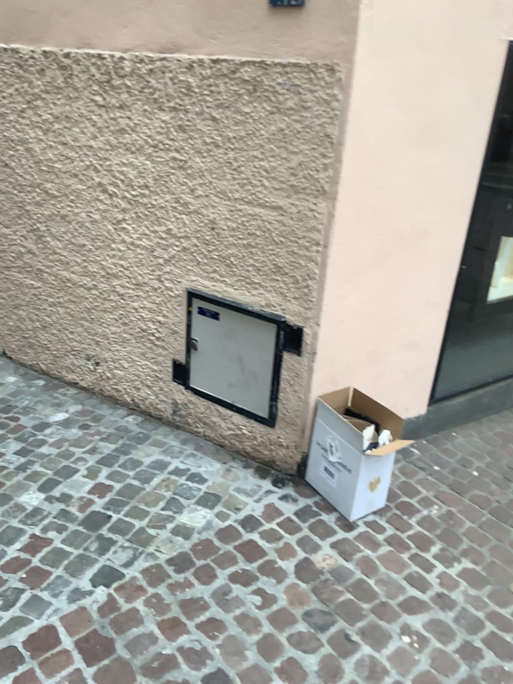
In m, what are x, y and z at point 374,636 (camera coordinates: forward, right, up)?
(1.83, 0.38, -0.98)

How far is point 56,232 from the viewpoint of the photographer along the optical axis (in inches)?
119

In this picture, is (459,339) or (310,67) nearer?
(310,67)

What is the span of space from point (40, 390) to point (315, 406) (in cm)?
174

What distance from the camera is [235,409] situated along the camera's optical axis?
2.66m

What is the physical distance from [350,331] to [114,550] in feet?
4.20

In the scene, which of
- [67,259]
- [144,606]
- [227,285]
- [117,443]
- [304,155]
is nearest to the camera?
[144,606]

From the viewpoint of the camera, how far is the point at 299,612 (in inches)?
74.6

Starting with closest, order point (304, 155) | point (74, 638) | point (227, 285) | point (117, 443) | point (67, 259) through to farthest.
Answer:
point (74, 638), point (304, 155), point (227, 285), point (117, 443), point (67, 259)

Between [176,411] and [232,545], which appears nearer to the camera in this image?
[232,545]

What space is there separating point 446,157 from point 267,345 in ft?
3.42

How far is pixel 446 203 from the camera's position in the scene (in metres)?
2.31

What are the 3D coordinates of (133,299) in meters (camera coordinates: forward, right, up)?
(2.84, -0.61, 0.18)

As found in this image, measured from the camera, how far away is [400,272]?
2.35 metres

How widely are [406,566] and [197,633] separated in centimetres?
84

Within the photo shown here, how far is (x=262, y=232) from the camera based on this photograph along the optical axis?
2291 millimetres

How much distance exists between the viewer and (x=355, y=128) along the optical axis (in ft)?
6.70

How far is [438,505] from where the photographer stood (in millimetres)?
2498

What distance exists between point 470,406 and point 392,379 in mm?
1028

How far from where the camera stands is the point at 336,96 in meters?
1.96

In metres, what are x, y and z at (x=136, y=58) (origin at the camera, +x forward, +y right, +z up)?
(2.40, -0.50, 1.17)

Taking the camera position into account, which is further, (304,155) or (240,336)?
(240,336)

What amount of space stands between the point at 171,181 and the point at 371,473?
1489 millimetres
